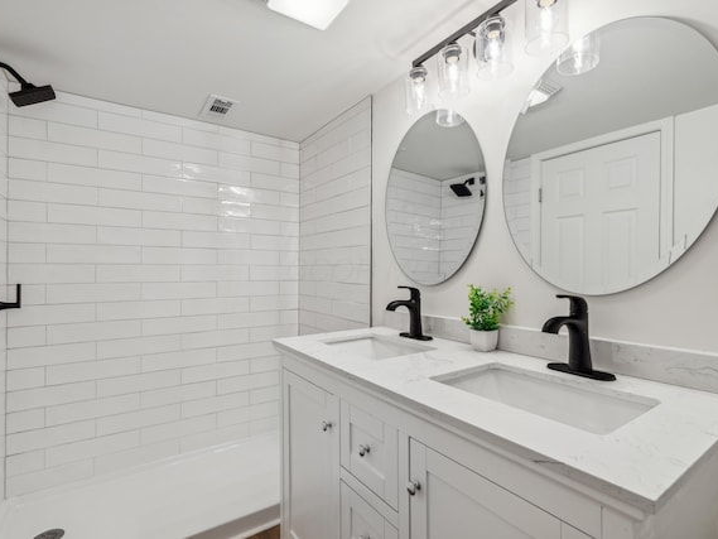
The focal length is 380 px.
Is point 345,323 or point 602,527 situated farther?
point 345,323

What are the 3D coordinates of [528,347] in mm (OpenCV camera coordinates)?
(581, 269, 1302)

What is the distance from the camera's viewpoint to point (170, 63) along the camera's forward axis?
1879mm

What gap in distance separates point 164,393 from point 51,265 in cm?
96

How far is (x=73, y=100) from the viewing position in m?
2.19

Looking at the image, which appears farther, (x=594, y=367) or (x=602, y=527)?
(x=594, y=367)

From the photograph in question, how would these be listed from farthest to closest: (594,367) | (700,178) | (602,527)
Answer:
(594,367)
(700,178)
(602,527)

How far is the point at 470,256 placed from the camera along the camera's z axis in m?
1.57

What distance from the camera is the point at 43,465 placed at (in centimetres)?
209

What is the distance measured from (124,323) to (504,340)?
2.14 m

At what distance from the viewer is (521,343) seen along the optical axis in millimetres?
1323

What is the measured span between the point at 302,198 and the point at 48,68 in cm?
153

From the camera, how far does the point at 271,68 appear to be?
1914 millimetres

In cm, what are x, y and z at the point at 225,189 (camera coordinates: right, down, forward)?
(-91, -54, 263)

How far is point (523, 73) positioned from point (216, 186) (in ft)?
6.51

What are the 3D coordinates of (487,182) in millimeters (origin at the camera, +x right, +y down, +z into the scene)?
(507, -342, 1494)

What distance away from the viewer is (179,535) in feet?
5.82

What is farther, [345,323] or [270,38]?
[345,323]

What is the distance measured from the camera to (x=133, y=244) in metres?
2.34

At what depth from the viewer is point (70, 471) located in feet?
7.06

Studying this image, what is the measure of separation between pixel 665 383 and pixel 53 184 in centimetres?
283

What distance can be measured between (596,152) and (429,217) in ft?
2.47

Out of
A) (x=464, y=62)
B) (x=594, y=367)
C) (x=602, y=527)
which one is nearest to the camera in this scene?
(x=602, y=527)
